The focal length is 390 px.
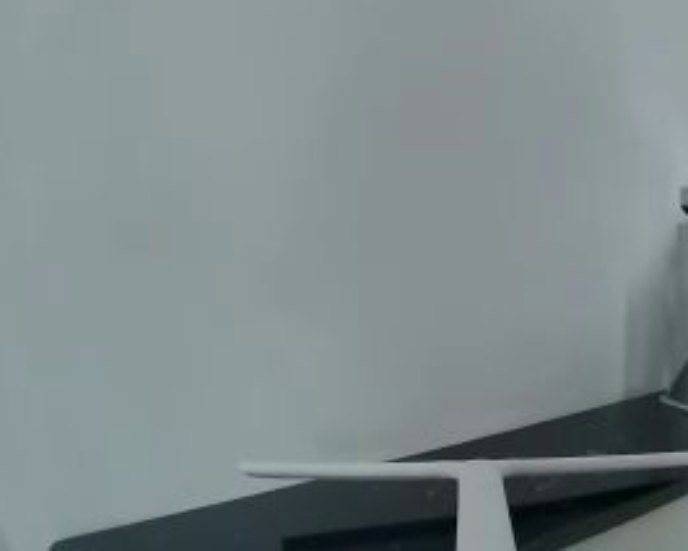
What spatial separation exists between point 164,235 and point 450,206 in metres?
0.16

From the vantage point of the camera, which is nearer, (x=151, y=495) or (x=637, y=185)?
(x=151, y=495)

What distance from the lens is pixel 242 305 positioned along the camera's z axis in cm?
23.1

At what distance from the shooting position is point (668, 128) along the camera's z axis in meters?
0.26

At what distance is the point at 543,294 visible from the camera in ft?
0.82

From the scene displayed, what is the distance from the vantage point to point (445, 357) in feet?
0.79

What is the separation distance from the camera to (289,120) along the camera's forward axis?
0.777 feet

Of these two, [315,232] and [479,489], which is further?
[315,232]

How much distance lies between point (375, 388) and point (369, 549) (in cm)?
9.9

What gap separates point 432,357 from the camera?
0.24 metres

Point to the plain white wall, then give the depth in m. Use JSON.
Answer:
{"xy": [305, 102], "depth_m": 0.238}

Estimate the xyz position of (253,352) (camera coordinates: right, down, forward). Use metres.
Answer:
(-0.052, 0.041, 0.230)

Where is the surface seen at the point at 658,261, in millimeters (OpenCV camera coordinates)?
(240, -30, 256)

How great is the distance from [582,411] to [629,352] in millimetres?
67

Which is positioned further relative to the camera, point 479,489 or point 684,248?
point 684,248

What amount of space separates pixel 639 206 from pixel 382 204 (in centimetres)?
19.7

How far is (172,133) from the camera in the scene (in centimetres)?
22.9

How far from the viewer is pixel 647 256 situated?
25.6 cm

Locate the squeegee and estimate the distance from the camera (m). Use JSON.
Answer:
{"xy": [486, 531], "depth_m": 0.102}
